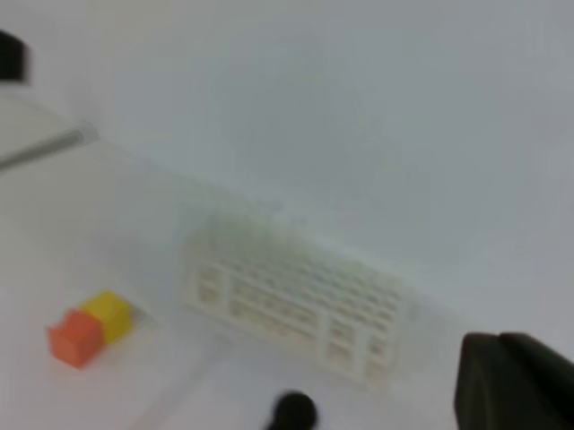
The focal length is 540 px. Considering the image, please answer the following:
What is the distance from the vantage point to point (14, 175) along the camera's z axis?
86.5 cm

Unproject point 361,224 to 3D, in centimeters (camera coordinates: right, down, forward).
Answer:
(11.6, -0.9, 74.9)

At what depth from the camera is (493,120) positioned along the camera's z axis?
598 millimetres

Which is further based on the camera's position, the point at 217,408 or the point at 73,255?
the point at 73,255

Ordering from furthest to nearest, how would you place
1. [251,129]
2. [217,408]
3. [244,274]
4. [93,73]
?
[93,73]
[251,129]
[244,274]
[217,408]

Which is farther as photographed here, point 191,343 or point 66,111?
point 66,111

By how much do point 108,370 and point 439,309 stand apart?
1.320ft

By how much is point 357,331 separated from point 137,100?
0.57 m

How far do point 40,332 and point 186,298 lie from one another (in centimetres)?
16.0

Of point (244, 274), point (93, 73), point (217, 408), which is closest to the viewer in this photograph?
point (217, 408)

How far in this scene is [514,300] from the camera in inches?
26.02

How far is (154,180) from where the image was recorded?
2.950 ft

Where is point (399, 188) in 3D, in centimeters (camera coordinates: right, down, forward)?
(15.5, -5.4, 69.4)

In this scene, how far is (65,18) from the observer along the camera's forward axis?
91.0 cm

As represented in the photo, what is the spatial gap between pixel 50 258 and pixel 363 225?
41.0cm

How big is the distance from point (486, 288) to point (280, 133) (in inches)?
13.42

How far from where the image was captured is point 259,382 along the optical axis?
55.8 cm

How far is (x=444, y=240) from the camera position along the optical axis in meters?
0.69

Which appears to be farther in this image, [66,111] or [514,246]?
[66,111]

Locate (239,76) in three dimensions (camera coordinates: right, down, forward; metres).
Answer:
(-0.054, -0.217, 0.770)

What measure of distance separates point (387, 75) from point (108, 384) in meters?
0.46

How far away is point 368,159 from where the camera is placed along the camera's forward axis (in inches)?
27.72

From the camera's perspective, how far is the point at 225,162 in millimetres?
852
